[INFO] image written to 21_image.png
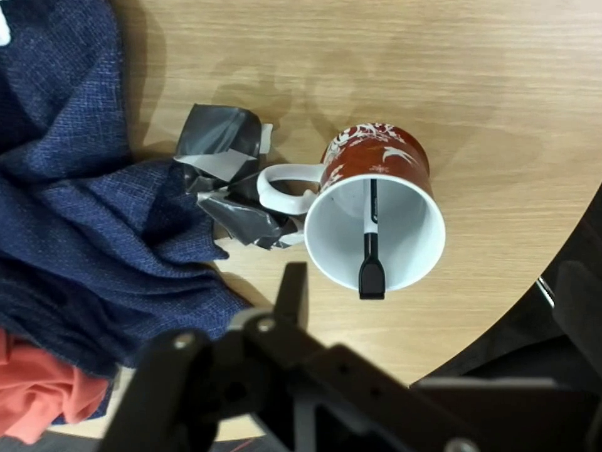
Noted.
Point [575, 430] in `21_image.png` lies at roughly 0.08m from the camera.
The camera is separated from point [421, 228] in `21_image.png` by 0.34m.
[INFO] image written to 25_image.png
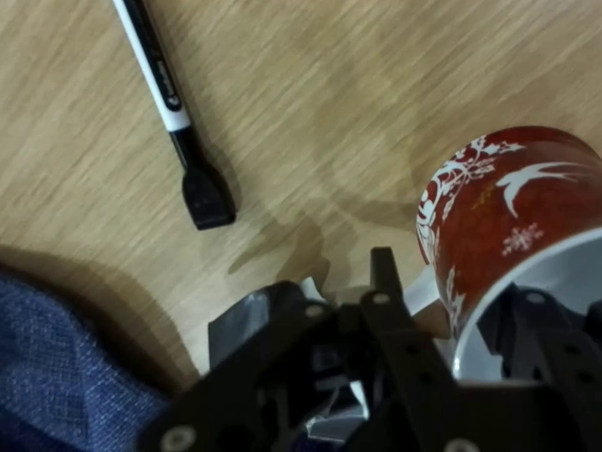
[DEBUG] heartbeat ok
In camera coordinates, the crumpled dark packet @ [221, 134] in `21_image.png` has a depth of 0.32m.
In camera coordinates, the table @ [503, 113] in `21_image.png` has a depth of 0.34m.
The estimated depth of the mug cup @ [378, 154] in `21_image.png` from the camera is 0.30m.
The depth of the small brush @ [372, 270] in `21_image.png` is 0.32m.
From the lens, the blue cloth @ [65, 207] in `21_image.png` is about 0.38m away.
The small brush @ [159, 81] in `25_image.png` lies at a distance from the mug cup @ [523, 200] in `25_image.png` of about 0.14m.
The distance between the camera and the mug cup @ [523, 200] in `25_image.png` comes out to 0.13m.
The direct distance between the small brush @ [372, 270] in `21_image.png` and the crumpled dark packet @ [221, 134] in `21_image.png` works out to 0.14m.
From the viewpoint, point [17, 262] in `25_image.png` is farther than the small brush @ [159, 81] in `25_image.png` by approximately 0.06m.
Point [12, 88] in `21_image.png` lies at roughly 0.36m from the camera.
